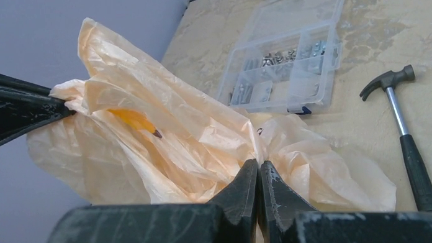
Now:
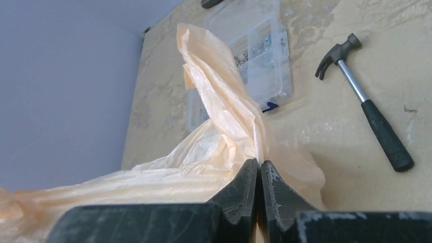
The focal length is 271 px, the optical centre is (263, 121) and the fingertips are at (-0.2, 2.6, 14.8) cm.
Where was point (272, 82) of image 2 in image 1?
[310, 88]
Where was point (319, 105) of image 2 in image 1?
[355, 125]
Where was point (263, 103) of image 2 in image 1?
[298, 106]
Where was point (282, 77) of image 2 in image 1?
[325, 86]
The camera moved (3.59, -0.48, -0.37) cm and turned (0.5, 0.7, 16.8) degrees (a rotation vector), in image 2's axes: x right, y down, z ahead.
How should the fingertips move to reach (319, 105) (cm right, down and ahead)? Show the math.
In image 1: (355, 125)
Lens distortion: small
Without the rotation = (355, 125) rotated by (-0.5, -0.7, -16.8) degrees = (349, 101)
Parallax in x = 349 − 319 = 30 px
Pixels from centre = 349 − 263 = 86 px
Depth = (focal length × move right − pixels from centre × move ahead) / parallax = (271 × 3.59 − 86 × (-0.37)) / 30 = (972.89 − (-31.82)) / 30 = 1004.71 / 30 = 33.5 cm
Right of the camera = (x − centre x) × depth / focal length = (319 − 263) × 33.5 / 271 = 6.9 cm
Down from the camera = (y − centre y) × depth / focal length = (105 − 121) × 33.5 / 271 = -2.0 cm
From the fingertips = (right, down, depth) − fingertips = (6.9, -2.0, 33.5) − (-0.2, 2.6, 14.8) = (7.1, -4.6, 18.7) cm
Would closing now pinch that exact spot? no
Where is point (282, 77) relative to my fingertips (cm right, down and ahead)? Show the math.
In image 1: (325, 86)
Lens distortion: small
Without the rotation = (325, 86) rotated by (-0.5, -0.7, -16.8) degrees = (309, 73)
Parallax in x = 309 − 282 = 27 px
Pixels from centre = 309 − 263 = 46 px
Depth = (focal length × move right − pixels from centre × move ahead) / parallax = (271 × 3.59 − 46 × (-0.37)) / 27 = (972.89 − (-17.02)) / 27 = 989.91 / 27 = 36.7 cm
Right of the camera = (x − centre x) × depth / focal length = (282 − 263) × 36.7 / 271 = 2.6 cm
Down from the camera = (y − centre y) × depth / focal length = (77 − 121) × 36.7 / 271 = -6.0 cm
From the fingertips = (right, down, depth) − fingertips = (2.6, -6.0, 36.7) − (-0.2, 2.6, 14.8) = (2.8, -8.6, 21.9) cm
Would closing now pinch that exact spot? no
